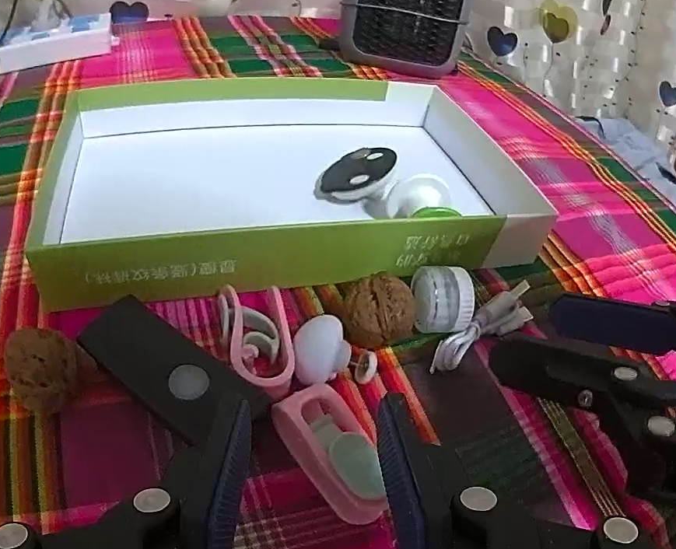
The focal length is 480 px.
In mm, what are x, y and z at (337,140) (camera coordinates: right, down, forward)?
(0, -87, 302)

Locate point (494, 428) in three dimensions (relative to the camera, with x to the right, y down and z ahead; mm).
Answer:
(61, 59, 172)

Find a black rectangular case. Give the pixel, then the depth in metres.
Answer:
[163, 369], 0.142 metres

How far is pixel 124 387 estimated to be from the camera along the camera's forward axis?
5.36 inches

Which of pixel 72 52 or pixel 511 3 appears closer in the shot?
pixel 72 52

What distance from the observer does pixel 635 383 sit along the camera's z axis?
0.107m

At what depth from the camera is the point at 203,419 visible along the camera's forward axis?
0.435 feet

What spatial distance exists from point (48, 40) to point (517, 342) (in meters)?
0.451

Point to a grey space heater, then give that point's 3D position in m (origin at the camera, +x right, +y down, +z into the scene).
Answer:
(405, 4), at (0.064, -0.244, 0.382)

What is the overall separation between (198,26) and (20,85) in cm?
22.1

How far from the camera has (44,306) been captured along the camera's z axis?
170mm

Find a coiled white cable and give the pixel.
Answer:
(478,328)

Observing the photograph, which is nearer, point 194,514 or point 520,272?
point 194,514

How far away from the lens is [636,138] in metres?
0.608

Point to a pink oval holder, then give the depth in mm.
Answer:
[331,451], 132 mm

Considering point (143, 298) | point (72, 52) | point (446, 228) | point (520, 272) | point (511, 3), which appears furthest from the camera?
point (511, 3)

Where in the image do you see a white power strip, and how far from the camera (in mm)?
(54, 40), 349 mm

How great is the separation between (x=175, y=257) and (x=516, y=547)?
14.8 cm

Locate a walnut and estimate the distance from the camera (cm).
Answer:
(35, 369), 12.7 cm

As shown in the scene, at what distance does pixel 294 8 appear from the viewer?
0.535 m

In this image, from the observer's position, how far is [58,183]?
20.1 centimetres

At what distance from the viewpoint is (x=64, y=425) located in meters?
0.140

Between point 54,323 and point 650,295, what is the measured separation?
0.319 m
